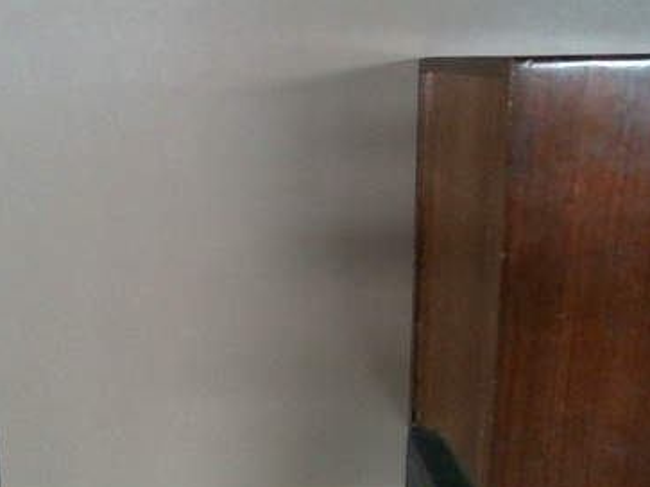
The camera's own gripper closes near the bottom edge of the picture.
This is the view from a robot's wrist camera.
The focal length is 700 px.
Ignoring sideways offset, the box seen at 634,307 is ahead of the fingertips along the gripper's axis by 25 cm.
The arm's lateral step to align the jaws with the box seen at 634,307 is 24 cm to the right.
